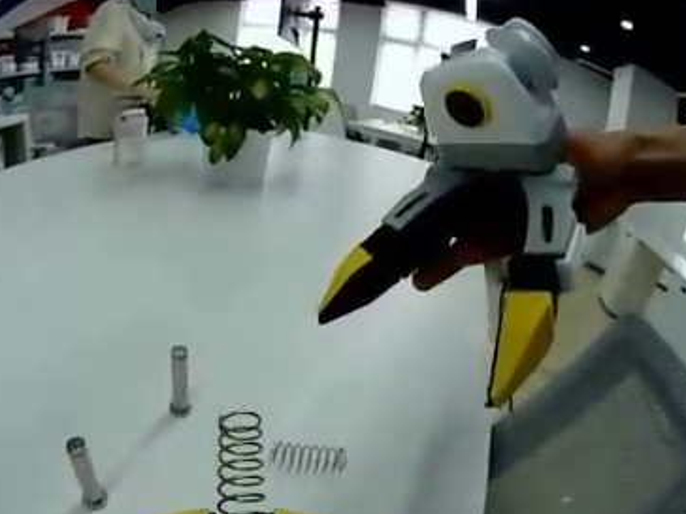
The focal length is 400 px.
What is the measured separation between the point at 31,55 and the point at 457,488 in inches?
177.01

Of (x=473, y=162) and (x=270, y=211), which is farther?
(x=270, y=211)

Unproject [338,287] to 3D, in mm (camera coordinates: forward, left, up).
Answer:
(227, 3, -17)

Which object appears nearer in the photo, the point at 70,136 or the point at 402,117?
the point at 70,136

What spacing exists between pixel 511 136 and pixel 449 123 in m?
0.037

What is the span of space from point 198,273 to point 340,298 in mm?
279

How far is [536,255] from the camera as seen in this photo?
6.75 inches

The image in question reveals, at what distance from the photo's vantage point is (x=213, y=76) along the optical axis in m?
0.670

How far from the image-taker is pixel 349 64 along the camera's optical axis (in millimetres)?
5344

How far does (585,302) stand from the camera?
10.170 ft

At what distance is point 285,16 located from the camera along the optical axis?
1.810m

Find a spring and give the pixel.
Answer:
(242, 473)

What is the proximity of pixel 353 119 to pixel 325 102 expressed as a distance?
3.081m

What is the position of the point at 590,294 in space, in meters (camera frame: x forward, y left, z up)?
(3.354, -2.456, -0.225)

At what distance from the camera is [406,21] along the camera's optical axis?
499.7cm

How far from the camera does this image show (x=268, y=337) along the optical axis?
1.207 feet

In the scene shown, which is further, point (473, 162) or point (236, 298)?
point (236, 298)

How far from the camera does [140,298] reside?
14.93 inches
